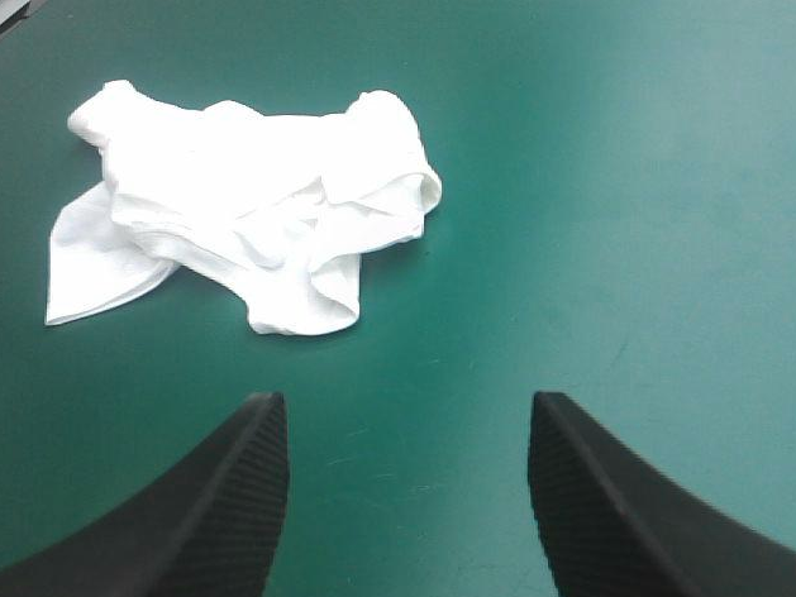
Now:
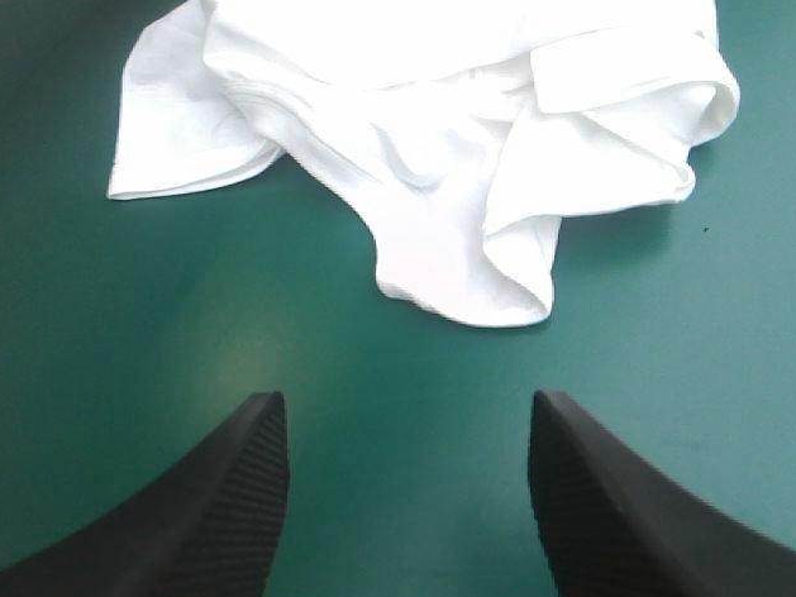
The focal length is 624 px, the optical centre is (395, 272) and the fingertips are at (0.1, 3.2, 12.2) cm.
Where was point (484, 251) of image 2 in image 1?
[313, 285]
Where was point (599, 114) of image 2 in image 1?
[364, 200]
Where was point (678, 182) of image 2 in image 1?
[413, 225]
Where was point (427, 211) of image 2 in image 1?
[278, 280]
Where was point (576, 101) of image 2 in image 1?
[348, 195]
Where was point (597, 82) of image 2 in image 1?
[358, 183]
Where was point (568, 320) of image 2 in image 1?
[371, 319]
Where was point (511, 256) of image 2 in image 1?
[331, 285]
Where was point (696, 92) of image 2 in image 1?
[412, 179]
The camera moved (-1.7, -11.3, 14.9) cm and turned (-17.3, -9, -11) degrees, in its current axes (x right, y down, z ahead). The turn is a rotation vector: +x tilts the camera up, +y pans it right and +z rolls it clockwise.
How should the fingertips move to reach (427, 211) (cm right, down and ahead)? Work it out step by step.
Match in image 1: (278, 280)
Lens distortion: small
With the camera's turn undone = (278, 280) rotated by (17.3, 9, 11) degrees = (394, 75)
Shift in y = 75 - 211 = -136 px
Pixels from centre = 75 - 272 = -197 px
Depth = (focal length · move down - pixels from centre · move ahead) / shift = (624 · (-11.3) - (-197) · 14.9) / (-136) = (-7051.2 - (-2935.3)) / (-136) = -4115.9 / (-136) = 30.3 cm
Right of the camera = (x - centre x) · depth / focal length = (427 - 395) · 30.3 / 624 = 1.6 cm
Down from the camera = (y - centre y) · depth / focal length = (211 - 272) · 30.3 / 624 = -3.0 cm
Offset = (right, down, depth) - fingertips = (1.6, -3.0, 30.3) - (0.1, 3.2, 12.2) = (1.5, -6.2, 18.1) cm
Between the fingers? no
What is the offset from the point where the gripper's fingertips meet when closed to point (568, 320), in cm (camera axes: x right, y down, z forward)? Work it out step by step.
Match in image 1: (371, 319)
Lens distortion: small
With the camera's turn undone = (371, 319) rotated by (17.3, 9, 11) degrees = (480, 133)
Shift in y = 133 - 320 = -187 px
Pixels from centre = 133 - 272 = -139 px
Depth = (focal length · move down - pixels from centre · move ahead) / shift = (624 · (-11.3) - (-139) · 14.9) / (-187) = (-7051.2 - (-2071.1)) / (-187) = -4980.1 / (-187) = 26.6 cm
Right of the camera = (x - centre x) · depth / focal length = (568 - 395) · 26.6 / 624 = 7.4 cm
Down from the camera = (y - centre y) · depth / focal length = (320 - 272) · 26.6 / 624 = 2.0 cm
Offset = (right, down, depth) - fingertips = (7.4, 2.0, 26.6) - (0.1, 3.2, 12.2) = (7.3, -1.2, 14.4) cm
Between the fingers? no
